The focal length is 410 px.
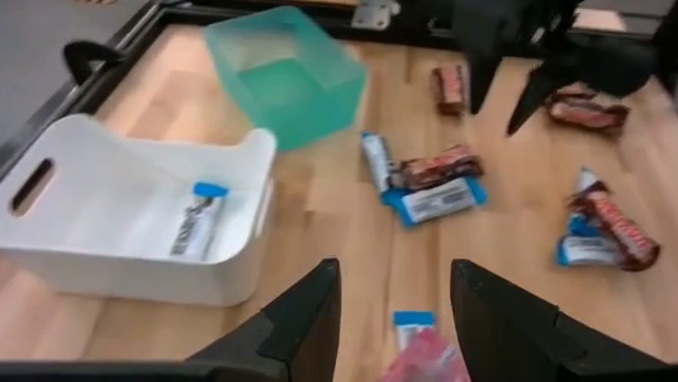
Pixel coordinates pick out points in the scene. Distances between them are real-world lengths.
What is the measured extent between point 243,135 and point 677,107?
0.560m

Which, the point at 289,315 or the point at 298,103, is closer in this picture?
the point at 289,315

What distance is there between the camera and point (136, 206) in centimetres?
40.1

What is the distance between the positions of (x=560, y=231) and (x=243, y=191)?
31.3 centimetres

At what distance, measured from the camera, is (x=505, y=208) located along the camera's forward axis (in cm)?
40.9

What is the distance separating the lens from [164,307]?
339mm

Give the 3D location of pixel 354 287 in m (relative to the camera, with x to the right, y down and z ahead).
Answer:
(0.013, 0.083, 0.351)

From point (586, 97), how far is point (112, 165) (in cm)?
54.9

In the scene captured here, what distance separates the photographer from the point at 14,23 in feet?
7.496

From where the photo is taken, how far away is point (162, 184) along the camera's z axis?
413 mm

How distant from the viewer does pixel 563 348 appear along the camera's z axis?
0.059 metres

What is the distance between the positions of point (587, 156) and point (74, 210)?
0.537m

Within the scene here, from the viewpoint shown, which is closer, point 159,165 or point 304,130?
point 159,165

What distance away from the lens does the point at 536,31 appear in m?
0.280

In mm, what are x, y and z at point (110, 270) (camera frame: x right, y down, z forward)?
(-163, 57, 298)

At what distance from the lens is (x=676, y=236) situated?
15.21 inches

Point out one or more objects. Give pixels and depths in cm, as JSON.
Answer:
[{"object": "pink packet", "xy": [418, 381], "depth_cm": 28.5}]

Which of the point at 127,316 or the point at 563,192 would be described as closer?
the point at 127,316
